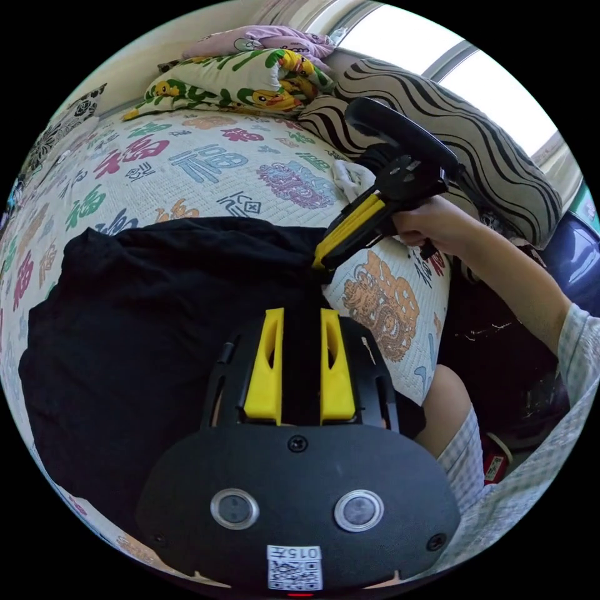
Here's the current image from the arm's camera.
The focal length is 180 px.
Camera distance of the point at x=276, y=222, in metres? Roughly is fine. Roughly 0.27 metres.
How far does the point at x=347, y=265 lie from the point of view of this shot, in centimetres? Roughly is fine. It's about 30 centimetres away.
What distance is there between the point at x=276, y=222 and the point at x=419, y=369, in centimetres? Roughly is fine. My estimate is 38 centimetres.
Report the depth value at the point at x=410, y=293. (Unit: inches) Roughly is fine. About 14 inches from the camera.
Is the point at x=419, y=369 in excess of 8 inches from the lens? yes
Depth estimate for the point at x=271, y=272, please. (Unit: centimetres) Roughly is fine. Close to 23 centimetres.
